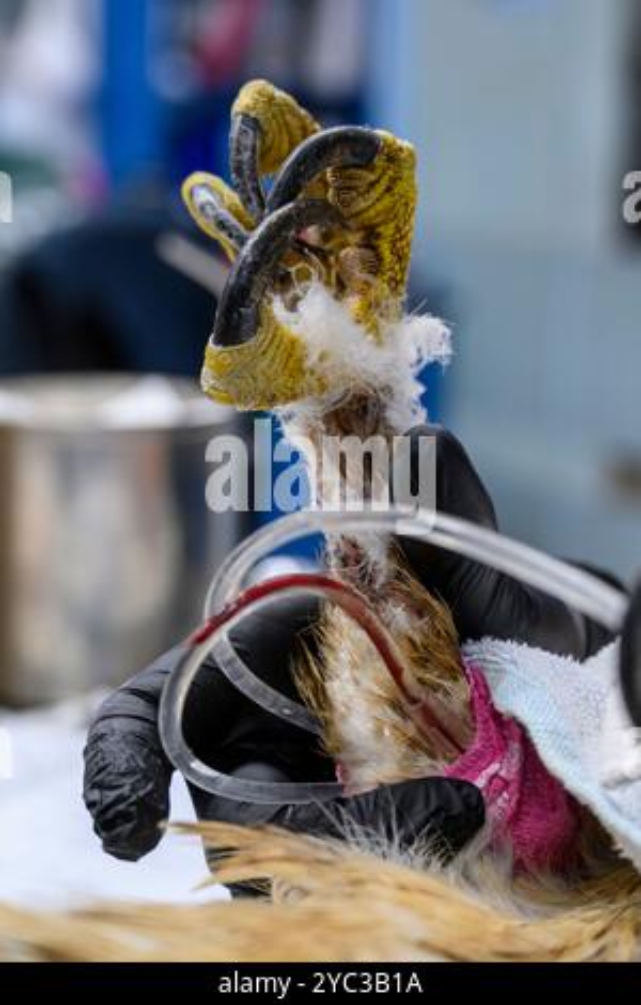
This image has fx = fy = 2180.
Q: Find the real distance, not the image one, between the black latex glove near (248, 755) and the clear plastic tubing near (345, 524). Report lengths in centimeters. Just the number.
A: 7.4
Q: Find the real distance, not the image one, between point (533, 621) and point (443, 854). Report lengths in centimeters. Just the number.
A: 7.0
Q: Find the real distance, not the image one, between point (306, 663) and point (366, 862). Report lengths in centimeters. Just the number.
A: 6.1
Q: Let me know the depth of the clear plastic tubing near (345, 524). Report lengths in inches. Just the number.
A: 22.8
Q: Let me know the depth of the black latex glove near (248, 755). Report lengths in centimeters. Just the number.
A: 60.4
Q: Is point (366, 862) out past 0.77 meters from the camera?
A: No
